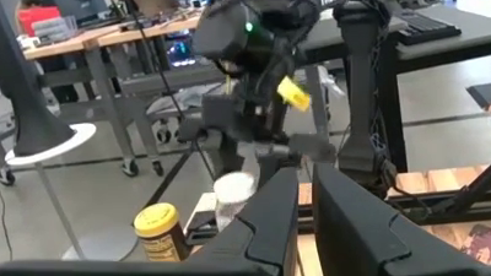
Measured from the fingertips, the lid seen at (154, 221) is 0.39 m away.
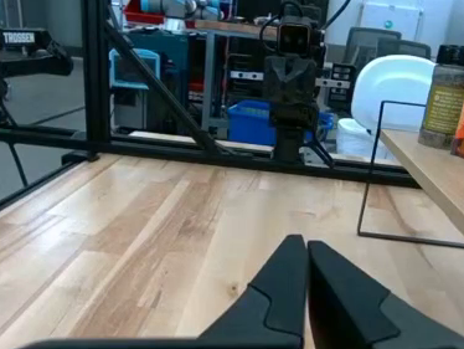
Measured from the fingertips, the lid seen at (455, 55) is 0.38 m away.
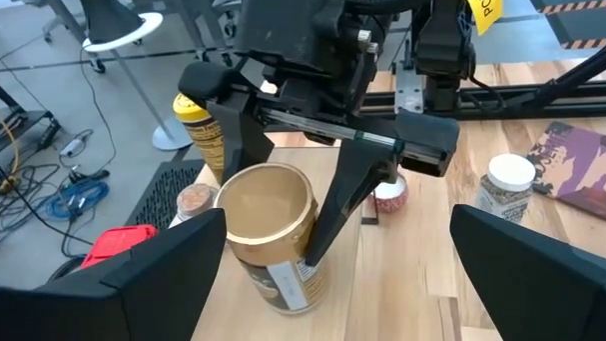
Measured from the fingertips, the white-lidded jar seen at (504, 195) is 0.32 m away.
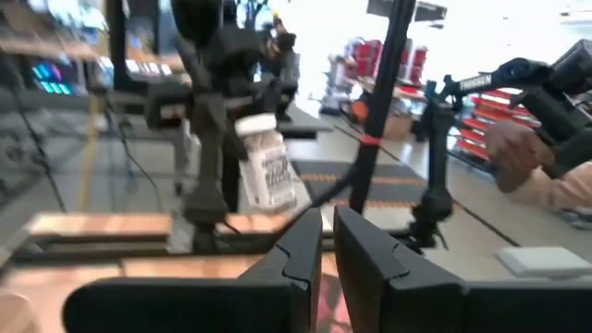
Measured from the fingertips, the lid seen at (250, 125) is 0.23 m away.
